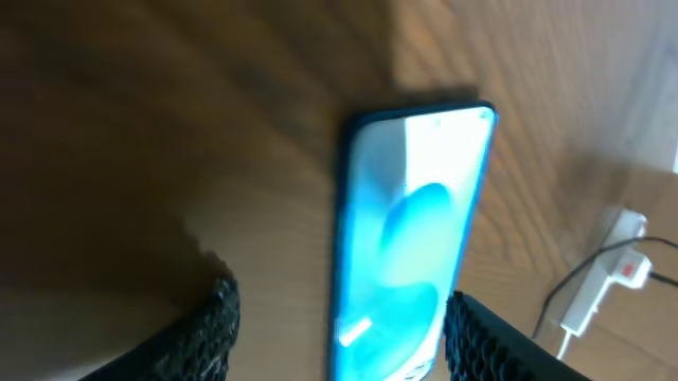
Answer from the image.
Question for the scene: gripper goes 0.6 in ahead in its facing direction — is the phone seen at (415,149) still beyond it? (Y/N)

Y.

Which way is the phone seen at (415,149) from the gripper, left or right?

Hmm, right.

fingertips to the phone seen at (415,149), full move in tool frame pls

Move 1.0 in to the right, 1.4 in up and 1.4 in forward.

